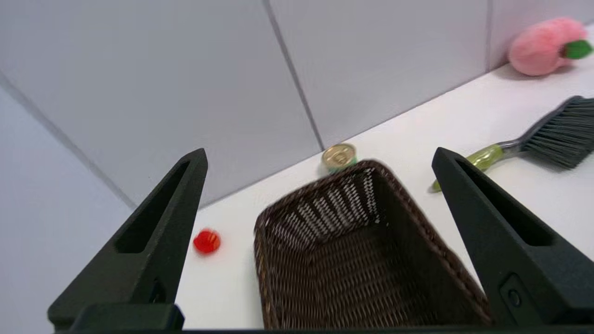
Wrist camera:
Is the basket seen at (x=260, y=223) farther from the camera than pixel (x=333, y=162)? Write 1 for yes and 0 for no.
0

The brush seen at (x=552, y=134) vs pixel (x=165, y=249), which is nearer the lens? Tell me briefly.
Looking at the brush seen at (x=552, y=134) and pixel (x=165, y=249), the camera sits closer to pixel (x=165, y=249).

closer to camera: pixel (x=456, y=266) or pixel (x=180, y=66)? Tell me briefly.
Of pixel (x=456, y=266) and pixel (x=180, y=66), the camera is closer to pixel (x=456, y=266).

